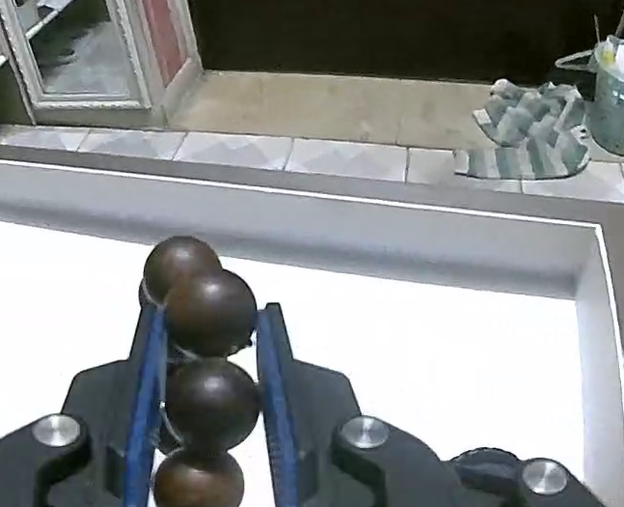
**Question:** camera distance: the tray at x=607, y=303 less than the spot at x=545, y=17? (yes/no)
**Answer:** Yes

**Question:** Along the viewing direction, how far away is the spot at x=465, y=309?
**Answer:** ~253 millimetres

**Question:** How far away does the spot at x=473, y=483 sit from the point where this was shot?
**Answer:** ~81 millimetres

